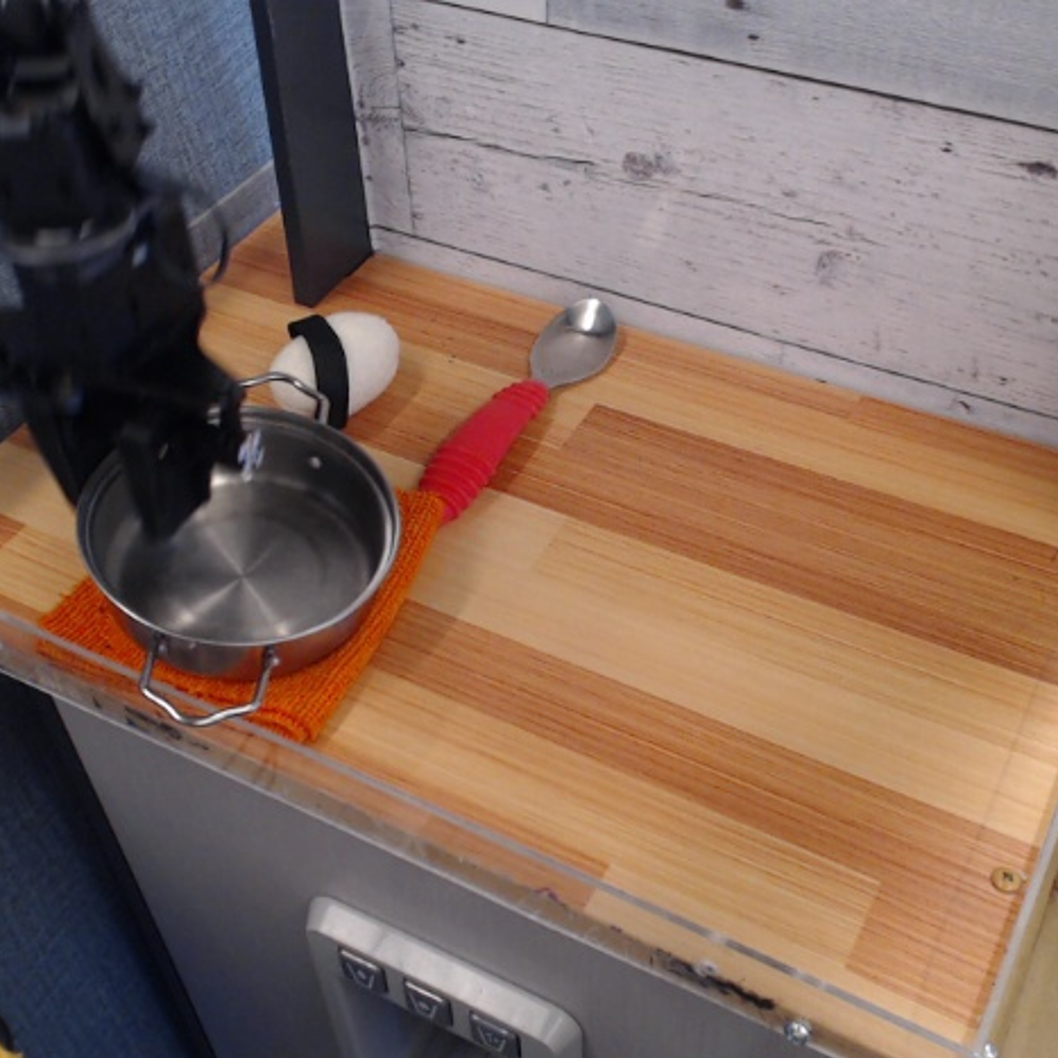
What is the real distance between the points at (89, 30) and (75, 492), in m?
0.158
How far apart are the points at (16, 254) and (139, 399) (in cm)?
6.6
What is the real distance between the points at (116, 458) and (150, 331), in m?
0.063
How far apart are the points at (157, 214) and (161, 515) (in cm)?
9.4
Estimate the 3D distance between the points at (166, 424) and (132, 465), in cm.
1.9
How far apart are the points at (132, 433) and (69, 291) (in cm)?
4.7
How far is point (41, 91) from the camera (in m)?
0.370
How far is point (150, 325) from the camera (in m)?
0.415
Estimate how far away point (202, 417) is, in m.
0.423
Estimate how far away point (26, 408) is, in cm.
43.1
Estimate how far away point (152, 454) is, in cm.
41.7
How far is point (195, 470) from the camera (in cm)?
45.2
